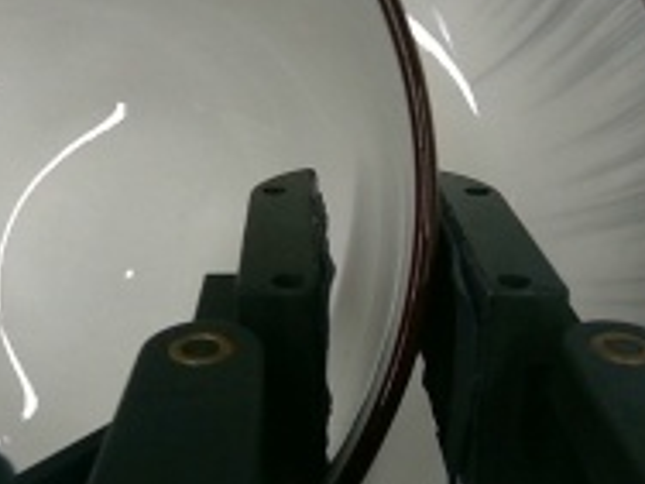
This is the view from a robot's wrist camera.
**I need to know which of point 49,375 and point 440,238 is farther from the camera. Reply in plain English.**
Of point 49,375 and point 440,238, the more distant from the viewpoint is point 49,375.

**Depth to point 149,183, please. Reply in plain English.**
Relative to the camera, point 149,183 sits at a depth of 5.6 inches.

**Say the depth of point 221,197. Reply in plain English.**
From where the picture was taken, point 221,197 is about 5.4 inches away.

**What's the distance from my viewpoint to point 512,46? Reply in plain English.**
Measured from the camera, point 512,46 is 5.8 inches away.

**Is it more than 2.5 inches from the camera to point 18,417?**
yes

